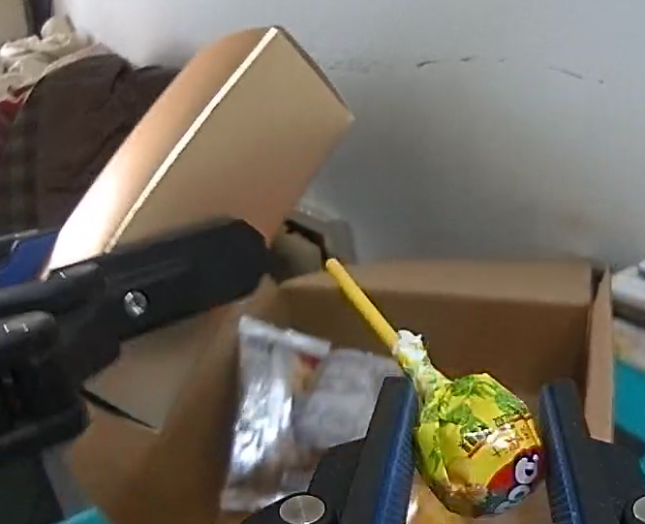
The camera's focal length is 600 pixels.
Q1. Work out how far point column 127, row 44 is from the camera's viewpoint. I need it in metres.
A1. 1.617m.

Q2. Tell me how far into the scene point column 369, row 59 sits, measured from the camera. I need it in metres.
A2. 0.750m.

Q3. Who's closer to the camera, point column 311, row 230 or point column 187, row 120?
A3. Point column 187, row 120.

